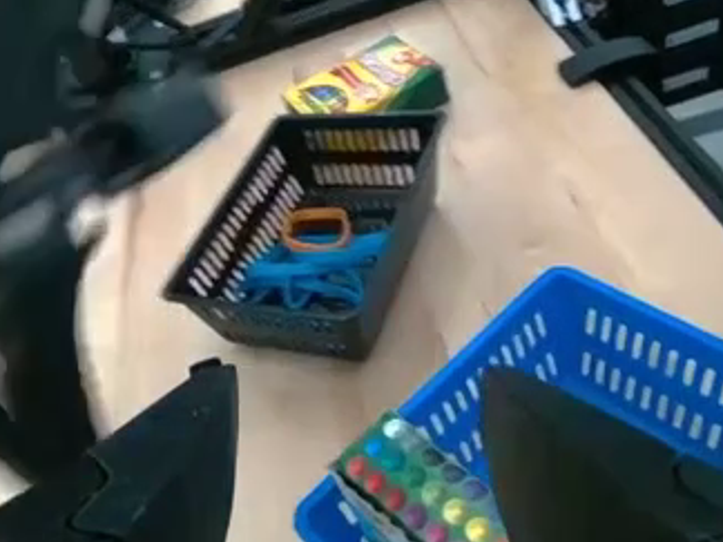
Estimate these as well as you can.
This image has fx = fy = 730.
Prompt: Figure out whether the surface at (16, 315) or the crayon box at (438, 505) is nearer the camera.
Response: The surface at (16, 315)

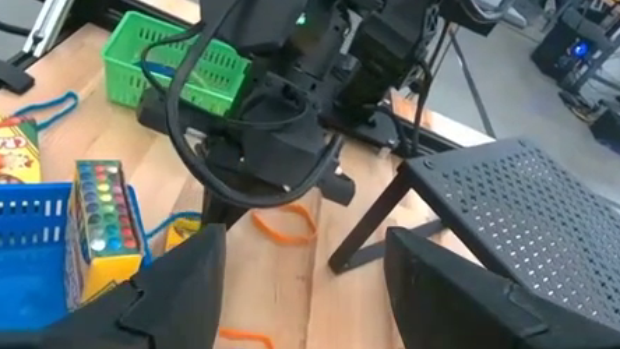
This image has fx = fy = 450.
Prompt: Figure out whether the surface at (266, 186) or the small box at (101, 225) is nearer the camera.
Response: The small box at (101, 225)

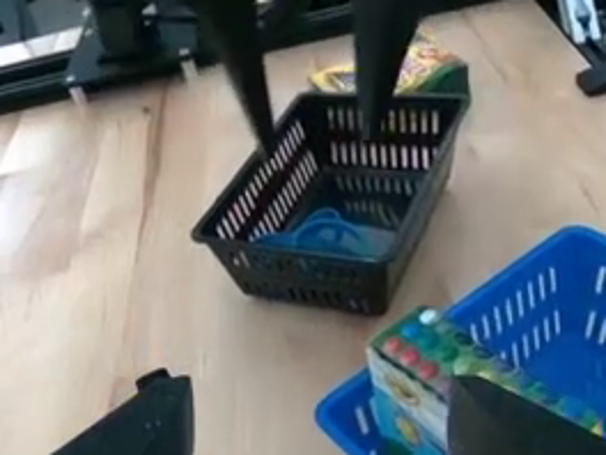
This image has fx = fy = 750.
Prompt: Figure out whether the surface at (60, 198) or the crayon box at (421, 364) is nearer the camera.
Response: The crayon box at (421, 364)

